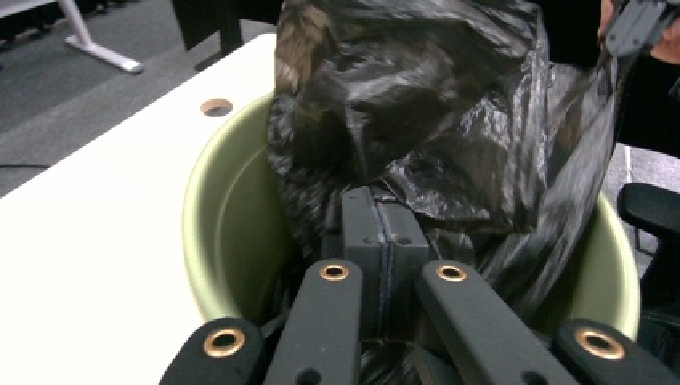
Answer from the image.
Give me the direct distance from the bin located at (217, 233) to the spot at pixel (249, 355).
[A] 0.14 m [B] 0.08 m [C] 0.05 m
A
Please report the distance between the lens and the bin located at (217, 233).
[A] 0.18 m [B] 0.38 m
A
How far apart, point to point, are the spot at pixel (441, 55) and the spot at pixel (605, 278)?
[A] 0.13 m [B] 0.25 m
A
